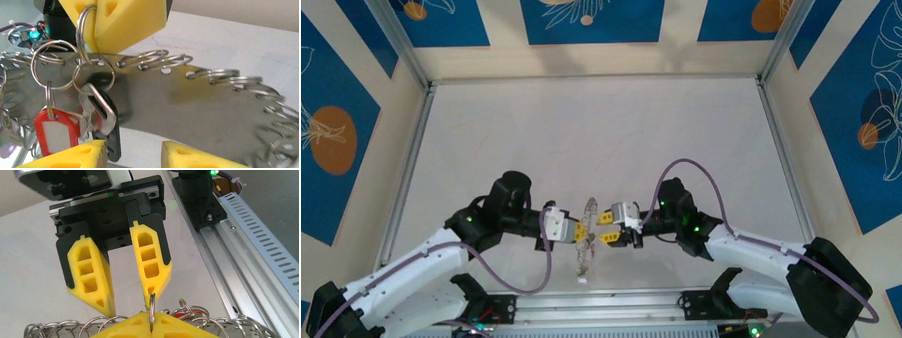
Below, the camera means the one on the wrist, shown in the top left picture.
Question: Which way is the red-tagged key at column 57, row 134 from the fingertips, left or right, and how far?
Answer: Estimate: 4.0 centimeters to the left.

